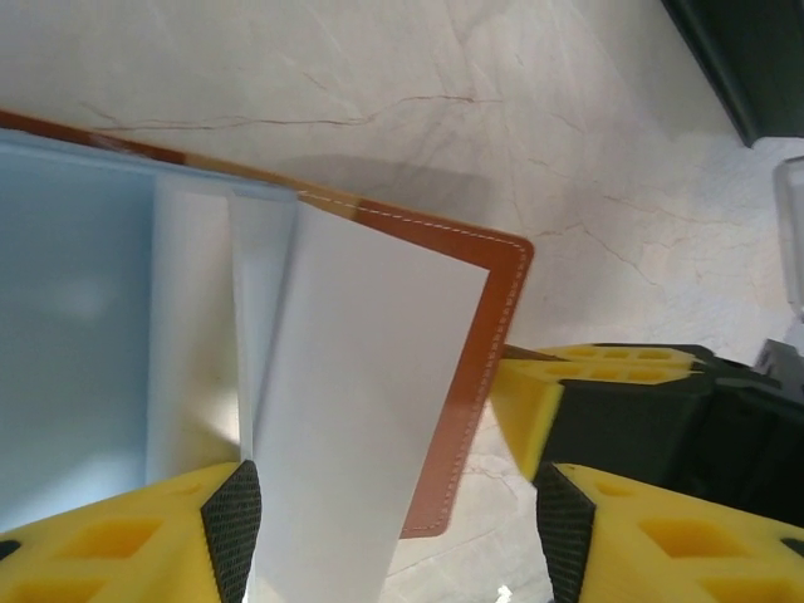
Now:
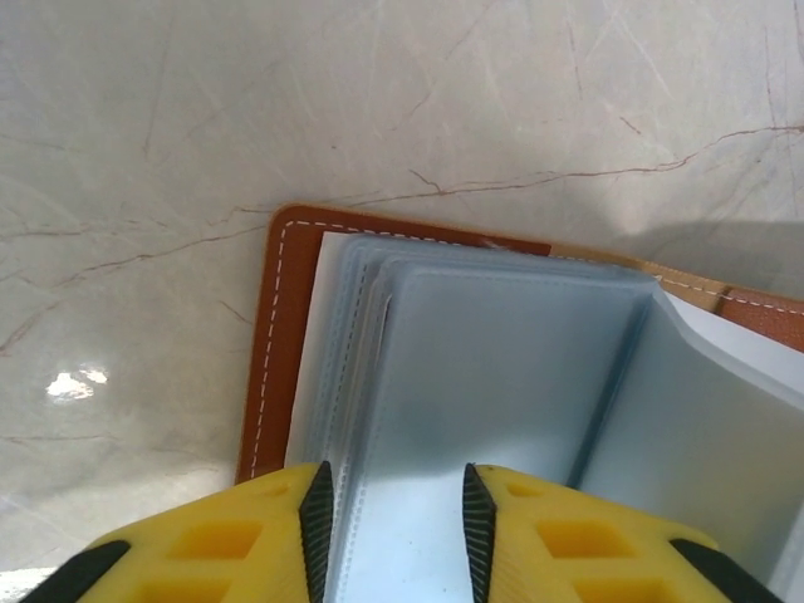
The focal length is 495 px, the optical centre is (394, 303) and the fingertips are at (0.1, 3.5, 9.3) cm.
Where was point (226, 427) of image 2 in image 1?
out of view
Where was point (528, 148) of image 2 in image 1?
[211, 92]
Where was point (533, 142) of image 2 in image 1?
[215, 87]
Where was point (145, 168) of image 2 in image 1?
out of view
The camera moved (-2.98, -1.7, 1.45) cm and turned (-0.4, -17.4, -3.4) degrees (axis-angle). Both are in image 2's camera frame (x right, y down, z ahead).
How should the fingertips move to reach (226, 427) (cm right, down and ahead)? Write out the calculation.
Same point in image 1: out of view, so can't triangulate
Depth ≈ 9.8 cm
Right of the camera = (x - centre x) * depth / focal length = (226 - 394) * 9.8 / 495 = -3.3 cm
Down from the camera = (y - centre y) * depth / focal length = (427 - 303) * 9.8 / 495 = 2.5 cm
Offset = (right, down, depth) - fingertips = (-3.3, 2.5, 9.8) - (0.1, 3.5, 9.3) = (-3.4, -1.0, 0.5) cm
Is that point where the fingertips would close? maybe
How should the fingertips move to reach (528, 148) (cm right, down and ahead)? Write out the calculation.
Same point in image 1: (211, 92)
Lens distortion: small
Without the rotation = (211, 92) rotated by (0.4, 17.4, 3.4) degrees = (381, 95)
Shift in x = 381 - 528 = -147 px
Pixels from centre = 381 - 394 = -13 px
Depth = (focal length * move right - pixels from centre * move ahead) / shift = (495 * (-2.98) - (-13) * 1.45) / (-147) = (-1475.1 - (-18.85)) / (-147) = -1456.25 / (-147) = 9.9 cm
Right of the camera = (x - centre x) * depth / focal length = (528 - 394) * 9.9 / 495 = 2.7 cm
Down from the camera = (y - centre y) * depth / focal length = (148 - 303) * 9.9 / 495 = -3.1 cm
Offset = (right, down, depth) - fingertips = (2.7, -3.1, 9.9) - (0.1, 3.5, 9.3) = (2.6, -6.6, 0.6) cm
Is that point where the fingertips would close? no
